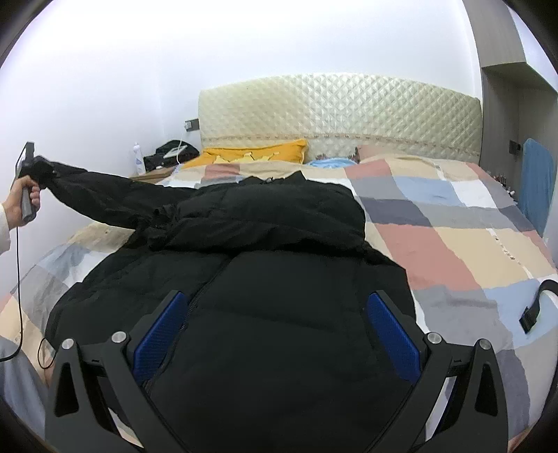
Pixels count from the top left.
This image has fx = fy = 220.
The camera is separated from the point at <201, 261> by 13.4 in.
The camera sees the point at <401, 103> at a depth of 32.7 in.
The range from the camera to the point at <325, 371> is 6.5 in.
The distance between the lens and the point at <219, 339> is 7.6 in.
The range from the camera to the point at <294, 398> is 5.5 in.
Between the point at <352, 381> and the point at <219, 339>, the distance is 5.5 in.
